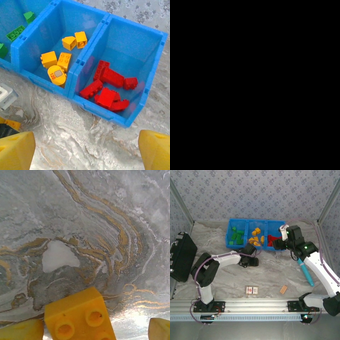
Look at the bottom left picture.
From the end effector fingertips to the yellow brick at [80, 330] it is 1.2 cm.
